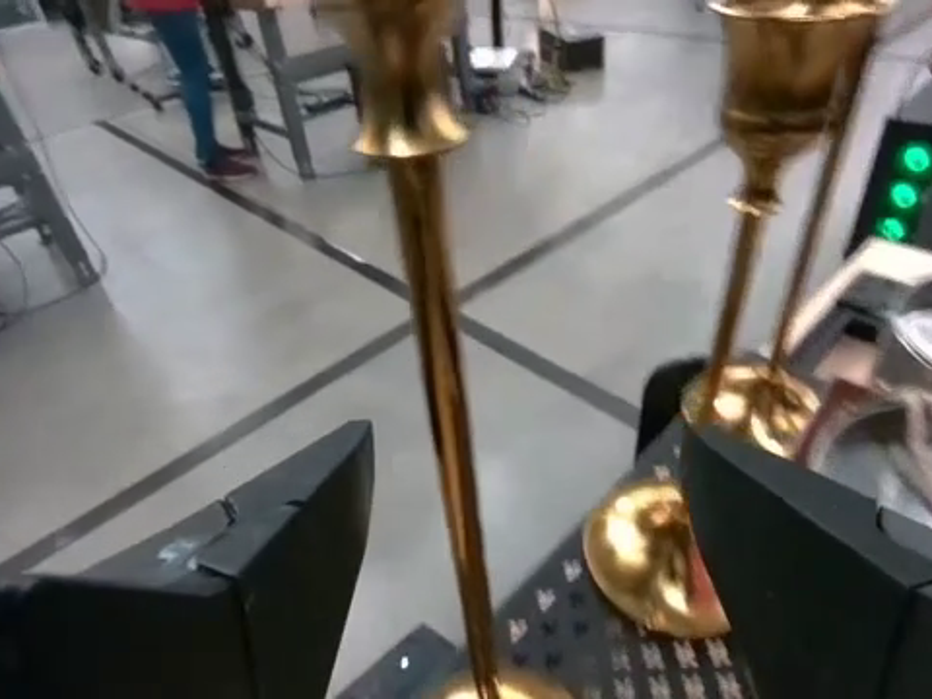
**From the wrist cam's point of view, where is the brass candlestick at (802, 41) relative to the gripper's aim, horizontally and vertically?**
Right: 54 millimeters and up: 71 millimeters

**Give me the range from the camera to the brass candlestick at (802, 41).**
Approx. 123 millimeters

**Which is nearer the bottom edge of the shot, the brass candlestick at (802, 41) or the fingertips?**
The fingertips

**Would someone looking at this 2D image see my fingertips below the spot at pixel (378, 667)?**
No

